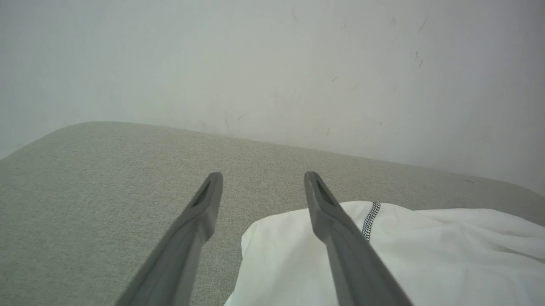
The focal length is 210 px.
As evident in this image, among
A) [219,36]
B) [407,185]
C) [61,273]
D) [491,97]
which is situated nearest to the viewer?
[61,273]

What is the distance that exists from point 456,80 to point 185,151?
2.031 feet

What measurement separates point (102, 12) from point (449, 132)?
2.896ft

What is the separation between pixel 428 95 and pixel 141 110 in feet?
2.353

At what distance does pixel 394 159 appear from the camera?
1.962 feet

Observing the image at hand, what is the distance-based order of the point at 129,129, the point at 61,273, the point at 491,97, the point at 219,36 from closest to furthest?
the point at 61,273 < the point at 129,129 < the point at 219,36 < the point at 491,97

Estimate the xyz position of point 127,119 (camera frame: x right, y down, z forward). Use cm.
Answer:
(-37.4, -7.6, 53.8)

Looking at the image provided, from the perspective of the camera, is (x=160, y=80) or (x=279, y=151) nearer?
(x=279, y=151)

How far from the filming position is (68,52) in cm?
45.0

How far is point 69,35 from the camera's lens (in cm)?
43.1

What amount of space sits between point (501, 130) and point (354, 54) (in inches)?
19.84

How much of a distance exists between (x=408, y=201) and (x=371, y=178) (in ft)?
0.190

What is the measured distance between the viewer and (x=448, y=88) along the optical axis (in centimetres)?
48.8

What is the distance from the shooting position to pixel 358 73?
47.2 cm

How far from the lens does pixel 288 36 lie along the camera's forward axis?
43.2 cm

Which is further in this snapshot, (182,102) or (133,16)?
(182,102)

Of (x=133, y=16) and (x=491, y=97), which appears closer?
(x=133, y=16)

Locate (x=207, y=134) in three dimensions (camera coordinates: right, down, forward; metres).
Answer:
(-0.116, -0.024, 0.389)

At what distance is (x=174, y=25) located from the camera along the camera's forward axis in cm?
42.3

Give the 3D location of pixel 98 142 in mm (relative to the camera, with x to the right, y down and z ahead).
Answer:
(-268, -9, 318)

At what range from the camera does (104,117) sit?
535 millimetres

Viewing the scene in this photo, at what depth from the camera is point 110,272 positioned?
15.8cm

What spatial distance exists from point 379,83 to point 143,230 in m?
0.527
